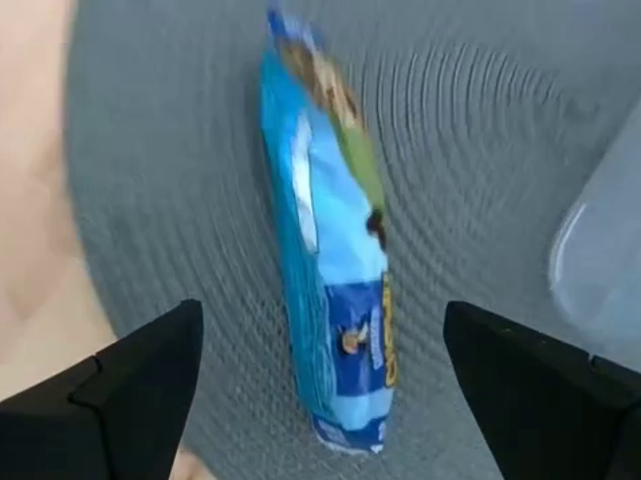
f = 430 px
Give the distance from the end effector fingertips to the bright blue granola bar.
2.1 cm.
